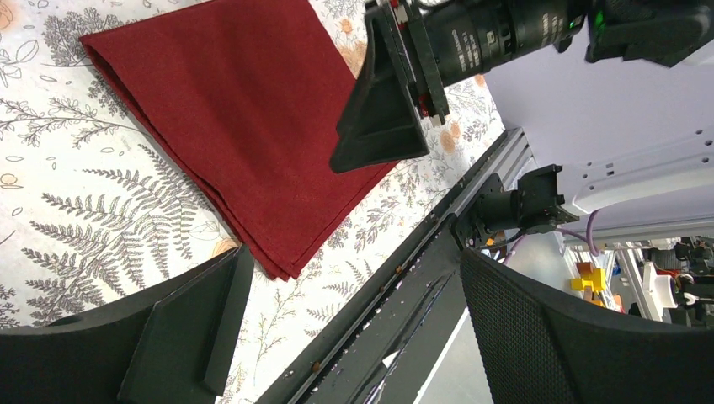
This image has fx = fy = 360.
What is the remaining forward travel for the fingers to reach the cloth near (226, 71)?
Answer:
The axial distance from the jaws to the cloth near (226, 71) is 23.9 centimeters.
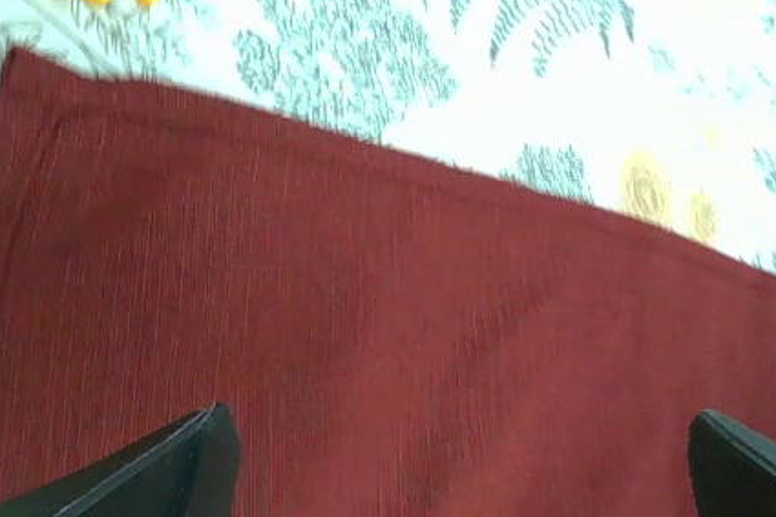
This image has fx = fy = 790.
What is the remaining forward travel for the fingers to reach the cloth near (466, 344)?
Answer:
The axial distance from the jaws to the cloth near (466, 344) is 6.8 centimeters.
